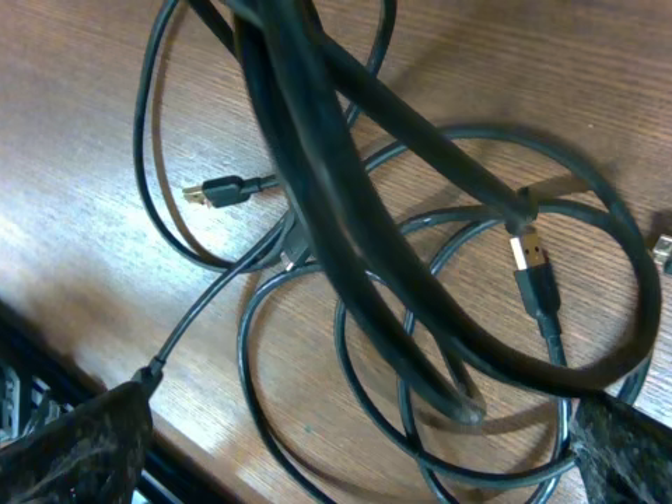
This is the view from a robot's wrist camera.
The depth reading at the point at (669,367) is 15.8 centimeters.
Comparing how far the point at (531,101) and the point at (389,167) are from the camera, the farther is the point at (389,167).
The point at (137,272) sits 31.1 centimeters from the camera.
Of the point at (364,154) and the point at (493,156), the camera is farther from the point at (364,154).
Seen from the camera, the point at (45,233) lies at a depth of 36.3 centimeters.
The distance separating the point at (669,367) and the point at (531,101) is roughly 11.1 centimeters.
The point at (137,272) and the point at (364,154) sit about 18.7 centimeters from each other.
